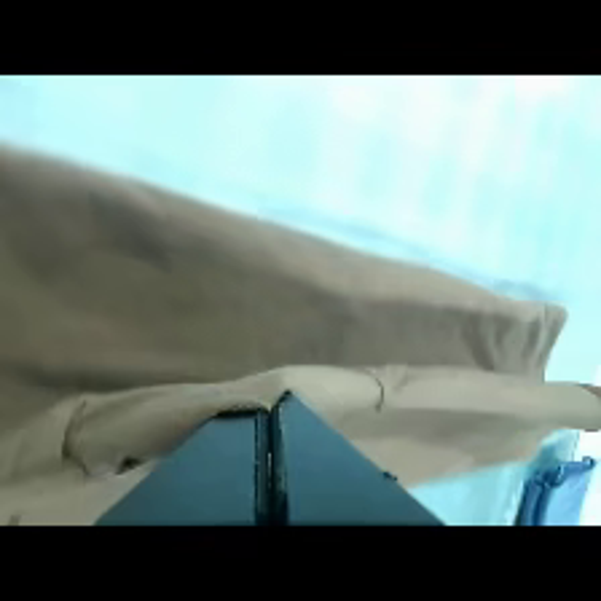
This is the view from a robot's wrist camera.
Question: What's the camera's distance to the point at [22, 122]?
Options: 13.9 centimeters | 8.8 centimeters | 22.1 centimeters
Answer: 22.1 centimeters

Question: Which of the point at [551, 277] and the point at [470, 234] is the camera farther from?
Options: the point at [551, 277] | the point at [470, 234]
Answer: the point at [551, 277]

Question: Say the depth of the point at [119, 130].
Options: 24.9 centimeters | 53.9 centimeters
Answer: 24.9 centimeters

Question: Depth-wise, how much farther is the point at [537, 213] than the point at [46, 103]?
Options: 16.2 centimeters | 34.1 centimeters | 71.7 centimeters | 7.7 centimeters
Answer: 34.1 centimeters

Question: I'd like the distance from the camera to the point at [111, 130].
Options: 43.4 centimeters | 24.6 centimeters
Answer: 24.6 centimeters

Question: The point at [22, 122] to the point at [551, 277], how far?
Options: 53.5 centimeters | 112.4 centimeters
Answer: 53.5 centimeters

